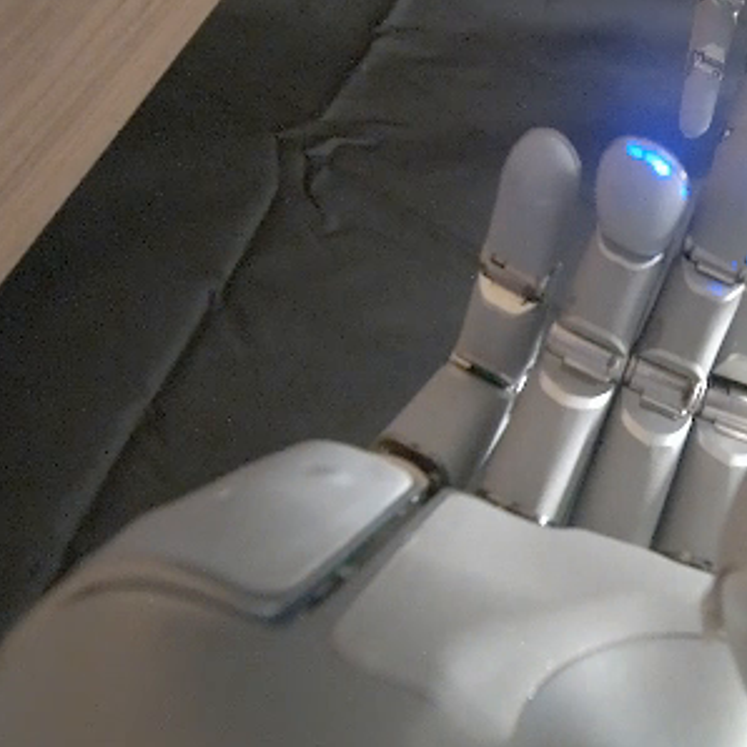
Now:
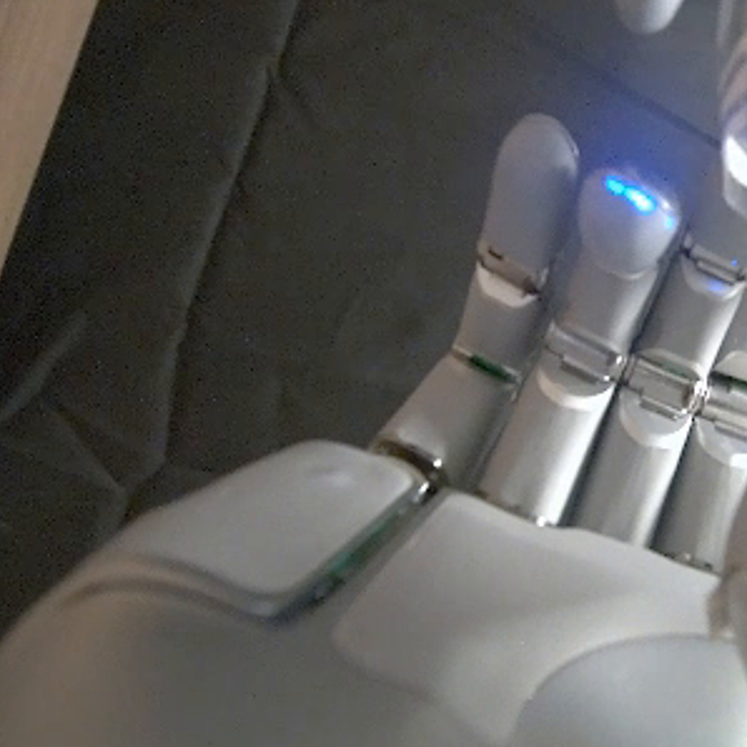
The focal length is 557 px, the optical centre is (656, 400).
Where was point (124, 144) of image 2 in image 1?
[24, 366]
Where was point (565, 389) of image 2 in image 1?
moved
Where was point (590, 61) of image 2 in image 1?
hidden
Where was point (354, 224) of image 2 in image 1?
[285, 444]
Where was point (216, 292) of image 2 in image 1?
[105, 524]
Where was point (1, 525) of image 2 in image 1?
out of view
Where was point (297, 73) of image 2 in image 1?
[243, 299]
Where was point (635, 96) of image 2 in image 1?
hidden
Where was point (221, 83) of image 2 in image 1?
[157, 308]
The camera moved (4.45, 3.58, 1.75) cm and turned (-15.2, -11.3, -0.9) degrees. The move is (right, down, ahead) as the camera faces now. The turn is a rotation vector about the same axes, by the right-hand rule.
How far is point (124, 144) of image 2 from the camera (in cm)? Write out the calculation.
Same point in image 1: (24, 366)
Lens distortion: small, but non-square pixels can throw off triangulation
Estimated depth ≈ 36.9 cm
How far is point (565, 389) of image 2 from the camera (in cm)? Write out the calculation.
Same point in image 1: it moved, so can't triangulate
Estimated depth ≈ 10.7 cm
